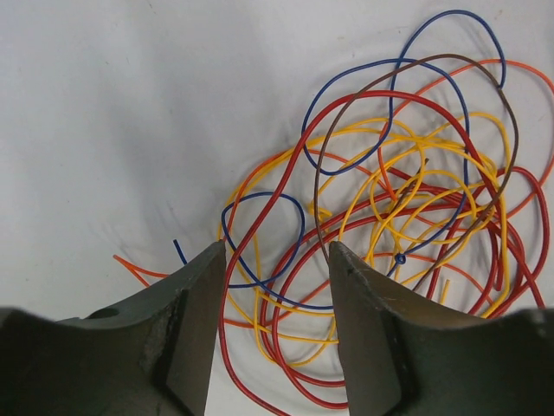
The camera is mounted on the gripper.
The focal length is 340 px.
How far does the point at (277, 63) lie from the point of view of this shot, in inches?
7.0 in

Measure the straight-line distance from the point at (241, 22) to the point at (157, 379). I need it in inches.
6.7 in

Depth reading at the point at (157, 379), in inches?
2.6 in

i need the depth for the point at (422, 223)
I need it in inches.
7.7 in

